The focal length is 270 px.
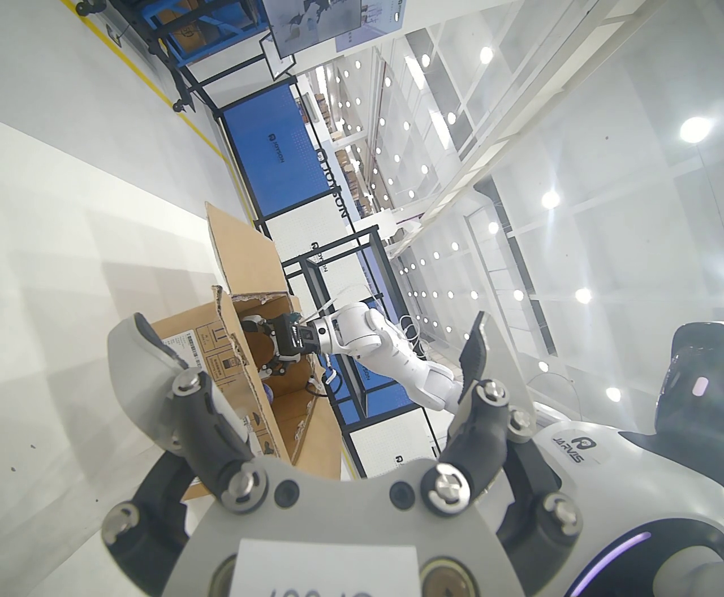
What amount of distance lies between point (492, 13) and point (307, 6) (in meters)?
2.77

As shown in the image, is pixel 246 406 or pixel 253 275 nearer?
pixel 246 406

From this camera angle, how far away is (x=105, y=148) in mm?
1294

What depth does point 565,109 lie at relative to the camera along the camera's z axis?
3.45m

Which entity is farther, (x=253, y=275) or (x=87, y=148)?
(x=87, y=148)

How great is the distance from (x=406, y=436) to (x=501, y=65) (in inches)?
202.58

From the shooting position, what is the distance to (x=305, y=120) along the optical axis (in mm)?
3416

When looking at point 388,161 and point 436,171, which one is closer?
point 436,171

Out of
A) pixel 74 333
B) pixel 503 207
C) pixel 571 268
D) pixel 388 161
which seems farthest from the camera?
pixel 388 161

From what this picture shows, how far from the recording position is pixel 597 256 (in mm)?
3745

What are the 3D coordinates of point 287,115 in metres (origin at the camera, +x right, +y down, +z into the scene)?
(-0.743, -2.369, 3.331)

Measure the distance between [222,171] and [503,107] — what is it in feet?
13.03

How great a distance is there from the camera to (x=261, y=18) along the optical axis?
240.1 centimetres

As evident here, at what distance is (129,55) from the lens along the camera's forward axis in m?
1.75

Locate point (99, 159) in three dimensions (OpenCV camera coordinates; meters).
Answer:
(-1.199, -0.701, 1.230)

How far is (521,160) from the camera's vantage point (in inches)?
166.42

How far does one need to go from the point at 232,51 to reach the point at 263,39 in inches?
25.34

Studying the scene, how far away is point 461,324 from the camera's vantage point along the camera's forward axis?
654.1 centimetres

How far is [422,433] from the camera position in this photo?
337.6cm

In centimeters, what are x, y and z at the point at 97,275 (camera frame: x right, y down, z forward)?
(-32.5, -3.7, 33.8)

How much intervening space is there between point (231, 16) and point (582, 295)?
567.8 centimetres

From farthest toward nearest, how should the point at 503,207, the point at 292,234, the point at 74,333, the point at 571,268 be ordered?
the point at 503,207, the point at 571,268, the point at 292,234, the point at 74,333

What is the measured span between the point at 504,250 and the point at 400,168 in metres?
2.73
